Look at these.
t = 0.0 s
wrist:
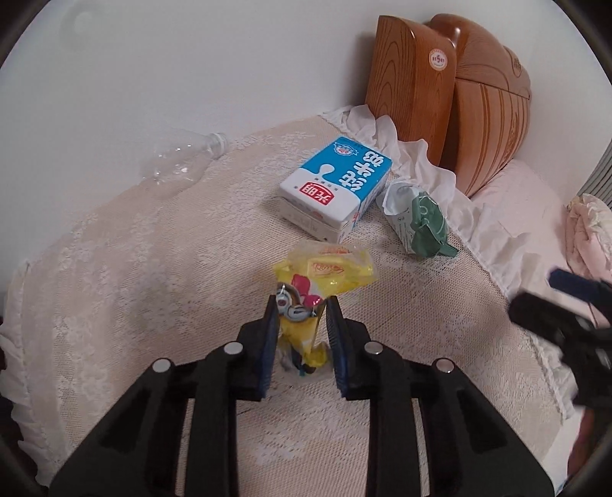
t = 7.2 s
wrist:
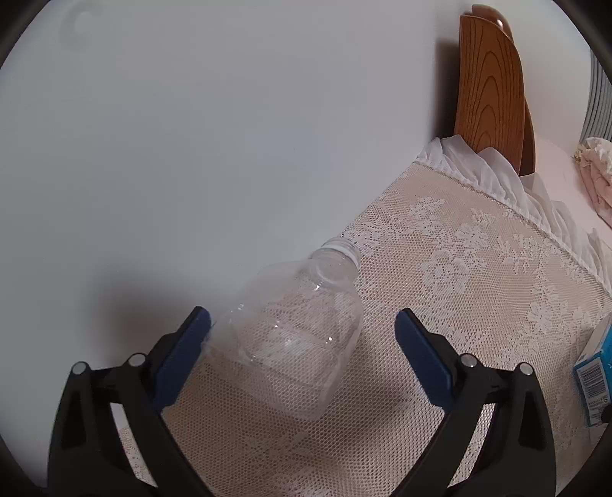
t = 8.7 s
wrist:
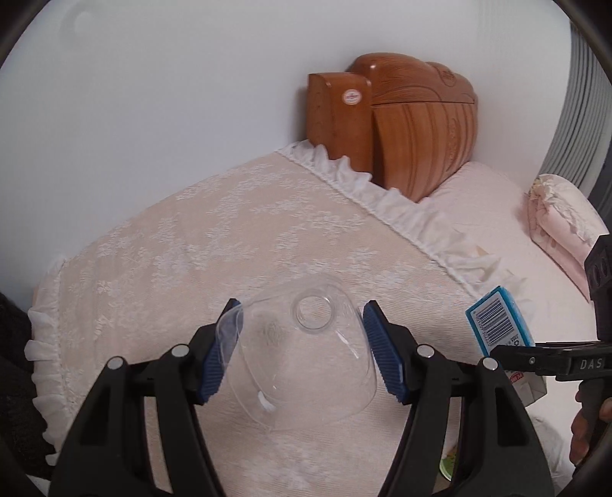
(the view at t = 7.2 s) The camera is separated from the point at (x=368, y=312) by 148 millimeters.
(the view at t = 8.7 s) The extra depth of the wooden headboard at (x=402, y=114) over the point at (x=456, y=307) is 302 millimeters.
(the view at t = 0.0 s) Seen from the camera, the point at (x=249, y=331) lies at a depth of 91 millimeters.
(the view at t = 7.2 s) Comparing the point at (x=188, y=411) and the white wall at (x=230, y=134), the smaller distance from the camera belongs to the white wall at (x=230, y=134).
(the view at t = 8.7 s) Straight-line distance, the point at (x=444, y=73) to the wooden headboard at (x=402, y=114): 461 millimeters.
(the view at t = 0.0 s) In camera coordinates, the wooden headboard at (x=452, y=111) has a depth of 307 millimeters.
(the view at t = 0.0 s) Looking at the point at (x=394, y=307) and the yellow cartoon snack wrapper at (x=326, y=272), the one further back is the point at (x=394, y=307).
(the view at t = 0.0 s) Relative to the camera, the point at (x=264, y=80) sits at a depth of 248 millimeters.
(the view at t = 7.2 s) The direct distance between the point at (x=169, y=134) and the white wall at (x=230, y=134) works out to 28 millimeters.
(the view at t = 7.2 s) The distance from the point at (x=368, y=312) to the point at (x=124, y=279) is 142 millimeters.
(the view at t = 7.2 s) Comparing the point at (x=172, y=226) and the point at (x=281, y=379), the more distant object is the point at (x=281, y=379).
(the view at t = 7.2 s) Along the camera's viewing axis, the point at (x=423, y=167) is 230 millimeters out.
